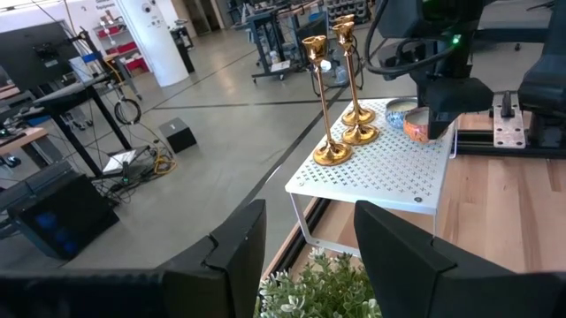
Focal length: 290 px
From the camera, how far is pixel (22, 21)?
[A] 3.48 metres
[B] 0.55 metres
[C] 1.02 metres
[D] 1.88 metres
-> A
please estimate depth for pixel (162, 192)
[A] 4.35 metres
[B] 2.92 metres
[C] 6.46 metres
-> B
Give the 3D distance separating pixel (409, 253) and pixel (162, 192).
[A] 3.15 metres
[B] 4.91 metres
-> A
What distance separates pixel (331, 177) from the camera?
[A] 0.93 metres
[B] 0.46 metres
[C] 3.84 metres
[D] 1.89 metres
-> B
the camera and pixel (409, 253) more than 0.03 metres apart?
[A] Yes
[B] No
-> A
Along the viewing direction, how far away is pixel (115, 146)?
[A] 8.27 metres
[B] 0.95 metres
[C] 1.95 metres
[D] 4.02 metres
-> D
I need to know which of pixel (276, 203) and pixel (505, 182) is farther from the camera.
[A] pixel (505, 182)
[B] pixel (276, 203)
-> B
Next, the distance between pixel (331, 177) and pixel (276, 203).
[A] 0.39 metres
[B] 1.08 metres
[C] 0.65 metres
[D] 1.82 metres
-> D
